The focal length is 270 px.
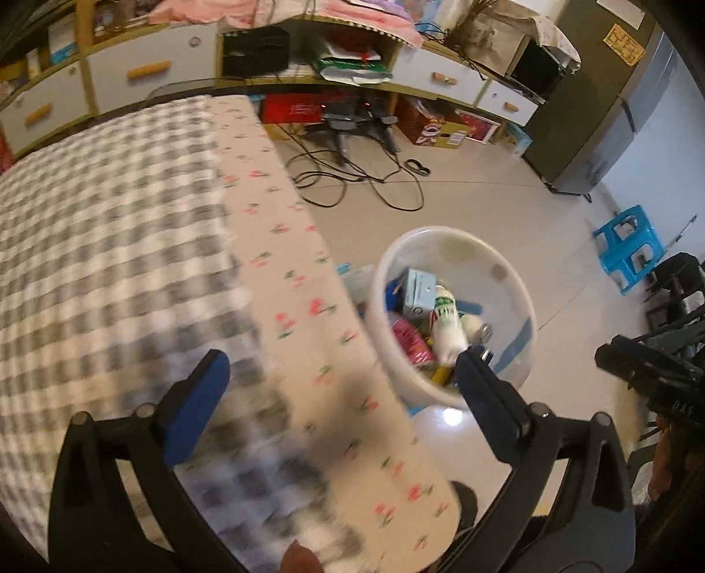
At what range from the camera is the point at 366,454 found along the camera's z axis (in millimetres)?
147

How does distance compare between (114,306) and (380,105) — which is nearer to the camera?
(114,306)

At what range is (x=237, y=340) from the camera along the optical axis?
0.526ft

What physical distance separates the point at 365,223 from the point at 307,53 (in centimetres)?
64.3

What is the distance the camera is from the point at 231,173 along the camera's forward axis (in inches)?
9.34

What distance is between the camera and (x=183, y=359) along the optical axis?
0.145m

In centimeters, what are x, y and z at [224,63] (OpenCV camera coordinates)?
(-31.3, -57.2, 50.9)

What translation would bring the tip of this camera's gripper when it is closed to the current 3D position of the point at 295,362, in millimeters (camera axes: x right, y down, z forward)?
(-29, 21, 38)

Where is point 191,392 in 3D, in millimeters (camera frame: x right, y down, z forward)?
(-50, 38, 74)

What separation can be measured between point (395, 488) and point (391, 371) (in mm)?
87

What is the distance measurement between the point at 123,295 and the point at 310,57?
89.9cm

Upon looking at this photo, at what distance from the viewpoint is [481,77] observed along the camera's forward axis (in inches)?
27.95

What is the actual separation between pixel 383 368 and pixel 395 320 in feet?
0.349

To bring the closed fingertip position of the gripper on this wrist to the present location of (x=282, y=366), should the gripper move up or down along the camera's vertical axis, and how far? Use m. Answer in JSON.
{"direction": "down", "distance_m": 0.023}

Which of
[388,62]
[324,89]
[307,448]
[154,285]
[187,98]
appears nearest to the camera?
[307,448]

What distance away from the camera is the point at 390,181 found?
30.70 inches

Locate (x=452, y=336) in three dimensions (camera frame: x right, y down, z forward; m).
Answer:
(0.116, 0.062, 0.263)

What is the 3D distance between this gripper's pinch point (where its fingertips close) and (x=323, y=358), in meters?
0.049

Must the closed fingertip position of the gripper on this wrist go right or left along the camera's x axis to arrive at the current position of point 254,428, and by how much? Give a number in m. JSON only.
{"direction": "left", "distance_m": 0.051}

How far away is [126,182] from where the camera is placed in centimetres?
19.7

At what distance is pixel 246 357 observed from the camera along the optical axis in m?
0.157

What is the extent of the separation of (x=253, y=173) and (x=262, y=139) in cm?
6.4

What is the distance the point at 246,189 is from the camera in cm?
23.2

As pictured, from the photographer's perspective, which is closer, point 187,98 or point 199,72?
point 187,98

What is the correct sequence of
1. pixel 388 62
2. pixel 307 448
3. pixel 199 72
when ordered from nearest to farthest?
pixel 307 448 → pixel 199 72 → pixel 388 62

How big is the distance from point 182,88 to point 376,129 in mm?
653
